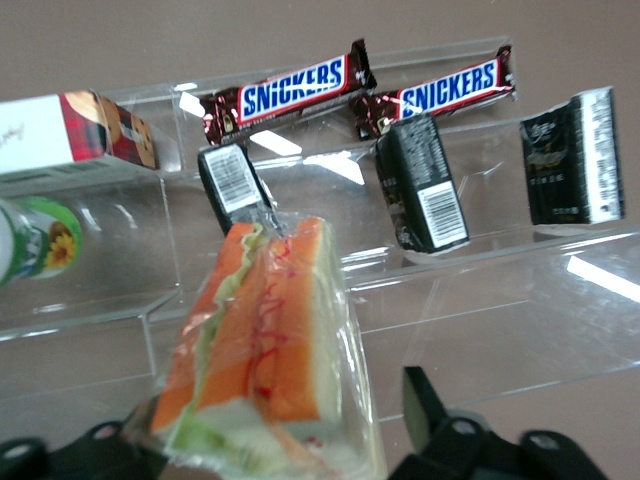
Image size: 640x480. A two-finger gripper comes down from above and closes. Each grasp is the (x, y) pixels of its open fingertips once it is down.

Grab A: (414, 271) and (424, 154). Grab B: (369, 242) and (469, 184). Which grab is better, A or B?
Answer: B

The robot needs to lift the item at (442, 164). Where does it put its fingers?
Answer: [[360, 226], [469, 175]]

